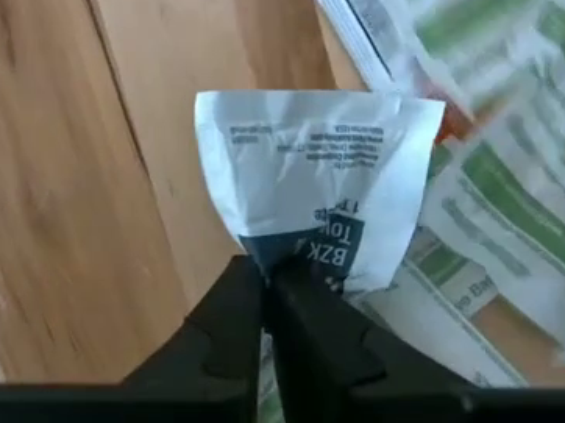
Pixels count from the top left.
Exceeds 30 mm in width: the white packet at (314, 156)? yes
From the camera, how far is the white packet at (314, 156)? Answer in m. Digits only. 0.098
